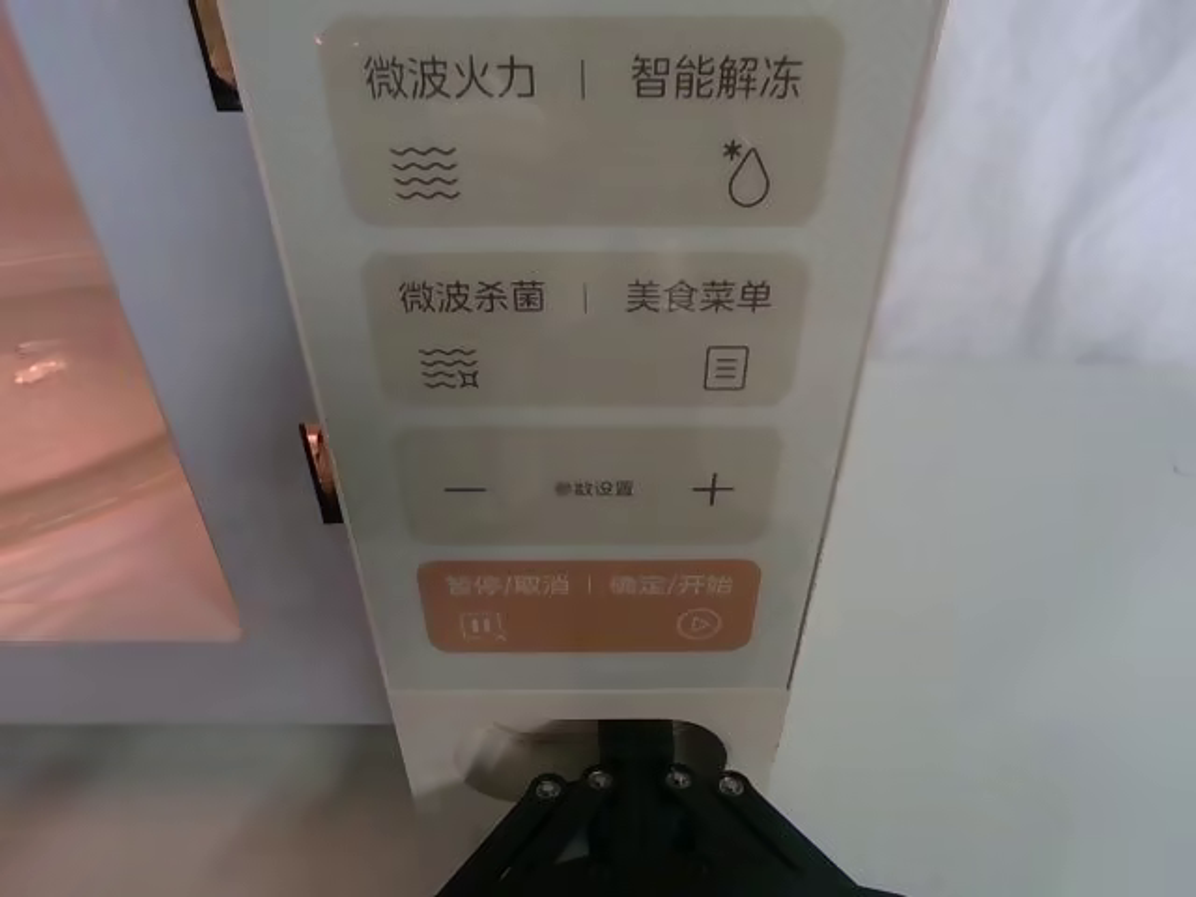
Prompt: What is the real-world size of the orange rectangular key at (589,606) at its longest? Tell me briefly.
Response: It comes to about 0.059 m.

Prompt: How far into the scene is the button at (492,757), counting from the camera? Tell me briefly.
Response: 0.157 m from the camera.

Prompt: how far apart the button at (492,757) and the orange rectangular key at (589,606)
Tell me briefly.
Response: Estimated: 0.051 m.

